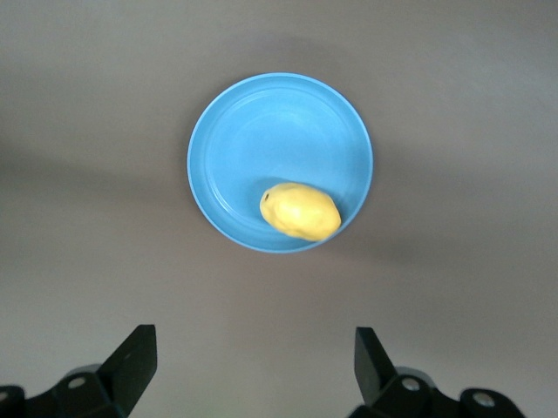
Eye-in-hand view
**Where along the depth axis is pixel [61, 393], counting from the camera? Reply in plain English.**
The z-distance from the camera to pixel [61, 393] is 10.0 centimeters.

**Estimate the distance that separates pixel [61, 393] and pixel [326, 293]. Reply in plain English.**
The real-world distance between pixel [61, 393] and pixel [326, 293] is approximately 37.0 centimeters.

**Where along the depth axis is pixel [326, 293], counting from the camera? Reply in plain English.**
The depth of pixel [326, 293] is 44.4 centimeters.

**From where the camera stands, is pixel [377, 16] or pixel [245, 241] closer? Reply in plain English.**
Measured from the camera, the closer of pixel [377, 16] and pixel [245, 241] is pixel [377, 16].

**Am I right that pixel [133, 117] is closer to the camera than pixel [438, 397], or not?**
nope

